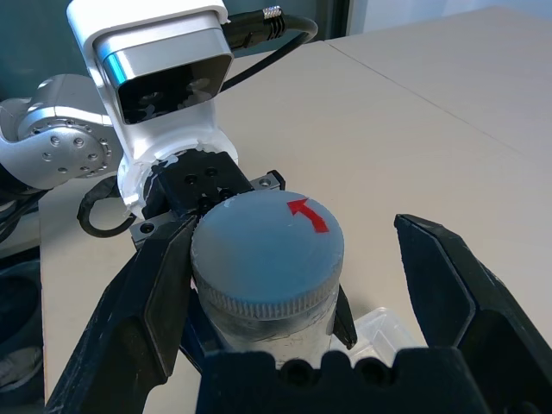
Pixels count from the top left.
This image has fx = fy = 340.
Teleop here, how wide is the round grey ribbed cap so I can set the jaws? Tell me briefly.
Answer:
About 4.9 centimeters across.
